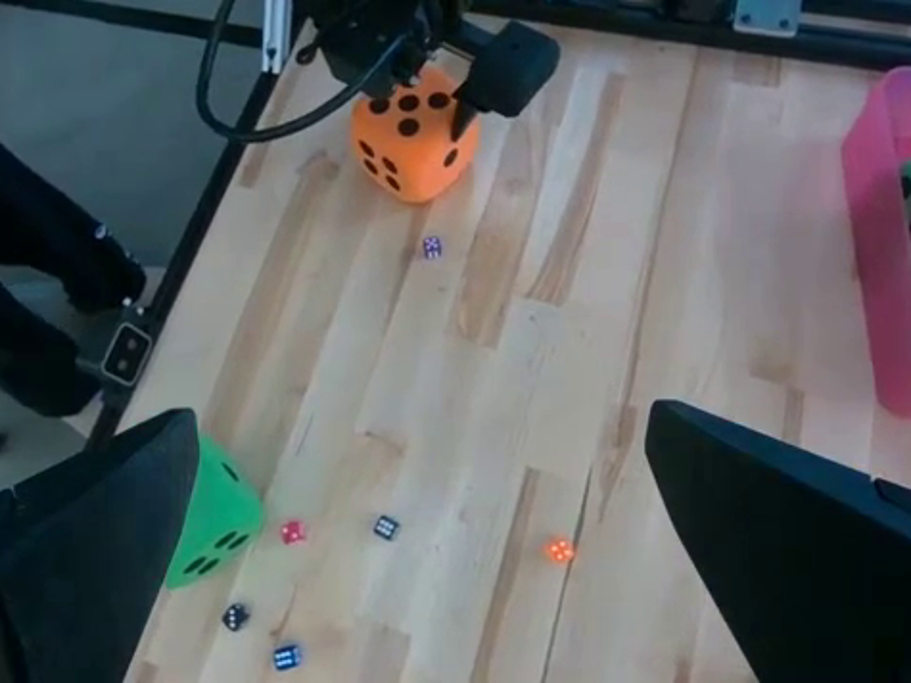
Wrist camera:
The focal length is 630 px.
Along the approach vector, what's the offset from the TCP to the orange die near column 413, row 162?
[A] 63.4 centimetres
[B] 158.2 centimetres
[C] 40.1 centimetres
[D] 100.1 centimetres
-> C
If the jaws kept going straight ahead, would they pass within 0.8 centimetres of the orange die near column 413, row 162?
[A] No
[B] Yes
-> A
